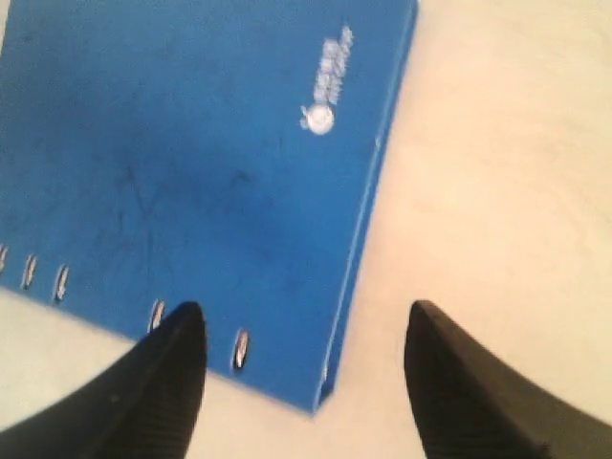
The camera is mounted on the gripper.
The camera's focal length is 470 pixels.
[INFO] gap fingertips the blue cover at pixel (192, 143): 9.3cm.
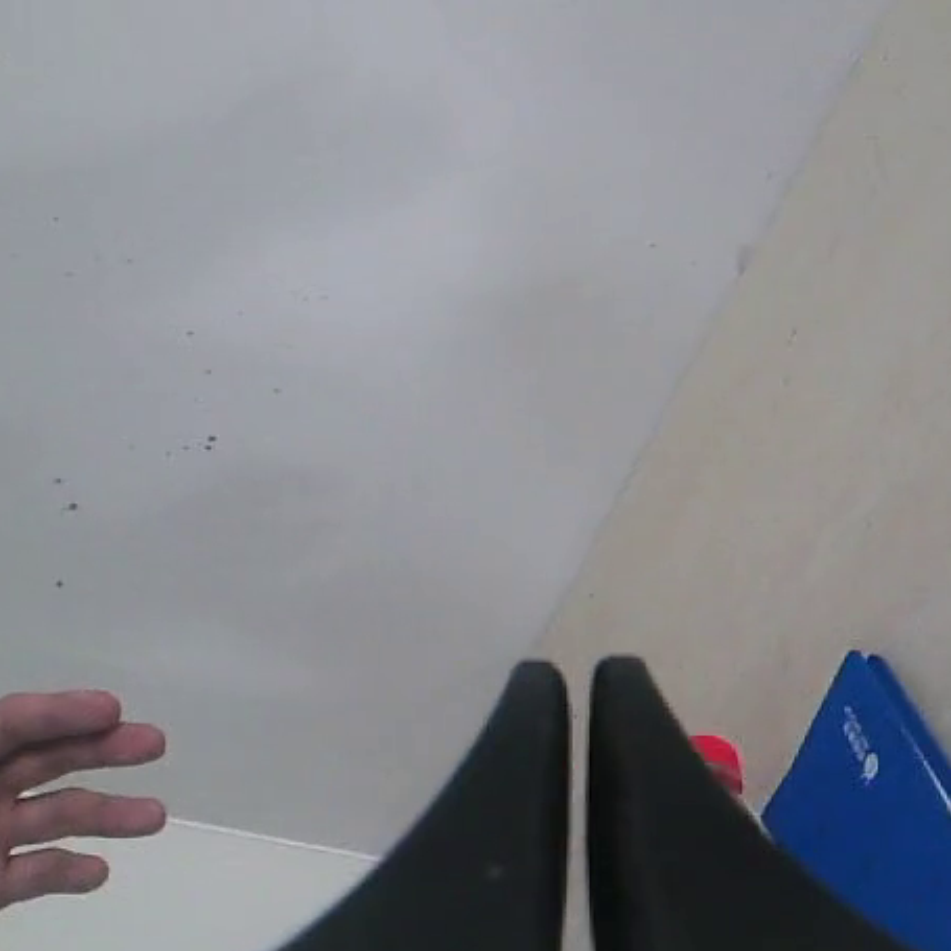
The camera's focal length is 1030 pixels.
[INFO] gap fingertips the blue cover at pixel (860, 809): 30.8cm.
